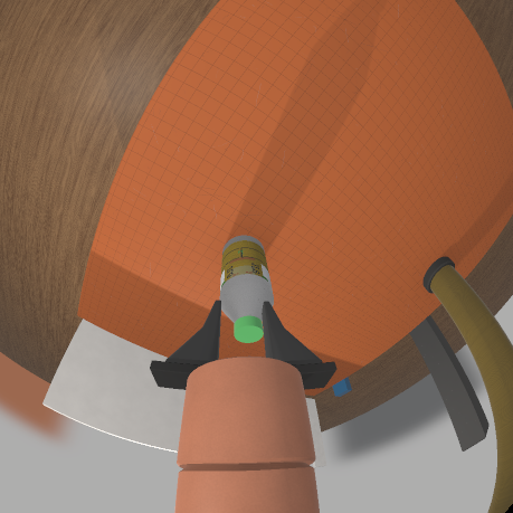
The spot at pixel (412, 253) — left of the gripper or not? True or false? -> False
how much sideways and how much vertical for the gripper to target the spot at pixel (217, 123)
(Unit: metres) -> 0.03 m to the left and 0.12 m up, roughly.
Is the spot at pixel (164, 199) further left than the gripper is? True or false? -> True
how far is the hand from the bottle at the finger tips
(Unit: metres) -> I estimate 0.09 m.
